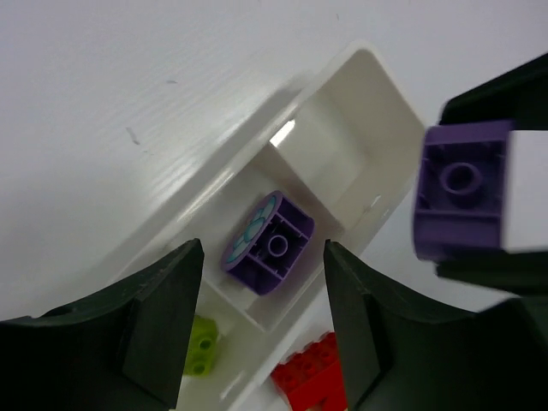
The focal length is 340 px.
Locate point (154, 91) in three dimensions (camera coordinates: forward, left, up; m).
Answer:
(0.219, 0.081, 0.075)

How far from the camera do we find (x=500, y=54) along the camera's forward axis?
1.152ft

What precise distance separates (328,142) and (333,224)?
0.237 feet

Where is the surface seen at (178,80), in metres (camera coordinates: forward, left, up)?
(0.225, 0.066, 0.084)

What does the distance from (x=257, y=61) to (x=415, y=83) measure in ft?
0.506

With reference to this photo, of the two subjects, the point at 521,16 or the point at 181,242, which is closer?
the point at 181,242

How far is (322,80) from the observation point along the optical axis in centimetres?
20.0

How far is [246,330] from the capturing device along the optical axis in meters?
0.222

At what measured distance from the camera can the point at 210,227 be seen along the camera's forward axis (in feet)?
0.760

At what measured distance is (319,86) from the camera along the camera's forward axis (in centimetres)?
19.9

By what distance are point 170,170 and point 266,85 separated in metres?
0.095

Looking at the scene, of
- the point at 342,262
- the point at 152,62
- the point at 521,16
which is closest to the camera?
the point at 342,262

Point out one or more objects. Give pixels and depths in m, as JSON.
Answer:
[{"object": "purple lego", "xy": [267, 242], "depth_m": 0.207}, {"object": "lime lego", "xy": [203, 343], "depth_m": 0.213}]

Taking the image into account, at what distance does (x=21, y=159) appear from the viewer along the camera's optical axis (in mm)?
192

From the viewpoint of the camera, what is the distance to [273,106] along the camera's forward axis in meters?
0.252

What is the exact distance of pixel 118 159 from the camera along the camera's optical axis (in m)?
0.211

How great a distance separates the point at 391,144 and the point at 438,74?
11.6 cm

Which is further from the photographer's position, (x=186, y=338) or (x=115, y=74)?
(x=115, y=74)
